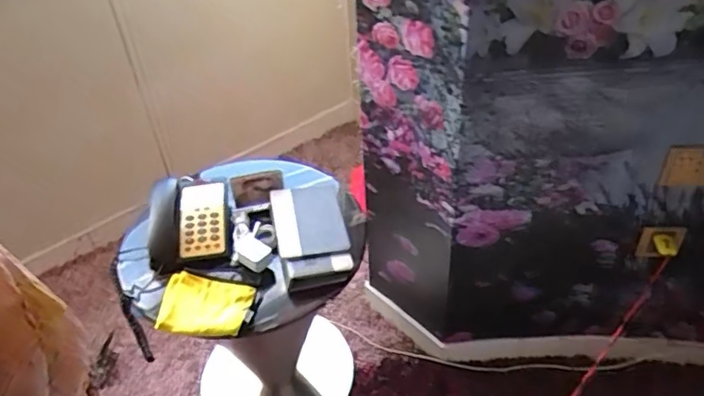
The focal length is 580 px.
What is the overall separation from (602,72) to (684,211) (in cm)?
39.8

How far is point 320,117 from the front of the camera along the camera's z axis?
2.495m

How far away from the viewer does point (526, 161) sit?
111.4 centimetres

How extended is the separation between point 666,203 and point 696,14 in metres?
0.402

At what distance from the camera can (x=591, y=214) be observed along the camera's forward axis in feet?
3.982

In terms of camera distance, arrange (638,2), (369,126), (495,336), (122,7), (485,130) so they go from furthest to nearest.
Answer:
(122,7) → (495,336) → (369,126) → (485,130) → (638,2)

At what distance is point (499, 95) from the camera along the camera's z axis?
101.6 centimetres

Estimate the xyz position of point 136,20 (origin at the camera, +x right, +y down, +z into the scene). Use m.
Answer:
(-0.620, -0.509, 1.663)

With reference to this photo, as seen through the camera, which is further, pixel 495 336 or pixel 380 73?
pixel 495 336

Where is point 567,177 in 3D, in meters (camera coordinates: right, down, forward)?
(0.425, -0.040, 1.146)

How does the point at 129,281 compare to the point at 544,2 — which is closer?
the point at 544,2

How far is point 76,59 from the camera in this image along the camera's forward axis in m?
1.698

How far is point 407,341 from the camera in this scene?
1.584m

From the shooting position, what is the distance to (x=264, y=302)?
110.5 cm

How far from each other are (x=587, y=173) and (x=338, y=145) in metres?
1.313

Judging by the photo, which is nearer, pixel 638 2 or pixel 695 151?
pixel 638 2

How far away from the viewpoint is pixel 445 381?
1488 mm

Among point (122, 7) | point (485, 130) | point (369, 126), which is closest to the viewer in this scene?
point (485, 130)

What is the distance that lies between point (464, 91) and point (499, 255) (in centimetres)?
44.3

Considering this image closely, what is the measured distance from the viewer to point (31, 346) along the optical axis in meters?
0.279

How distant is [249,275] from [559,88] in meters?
0.653

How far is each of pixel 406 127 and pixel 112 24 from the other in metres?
0.998

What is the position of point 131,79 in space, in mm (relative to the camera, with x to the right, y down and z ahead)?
(-668, -359, 1754)
